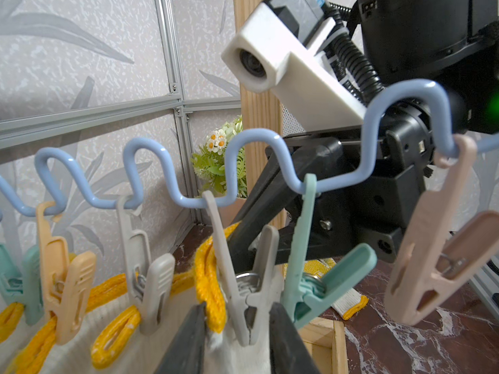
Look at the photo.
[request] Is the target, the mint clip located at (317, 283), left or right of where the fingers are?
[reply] right
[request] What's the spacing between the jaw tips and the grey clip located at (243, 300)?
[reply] 1.5cm
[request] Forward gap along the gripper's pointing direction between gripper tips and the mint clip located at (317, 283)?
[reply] 1.8cm
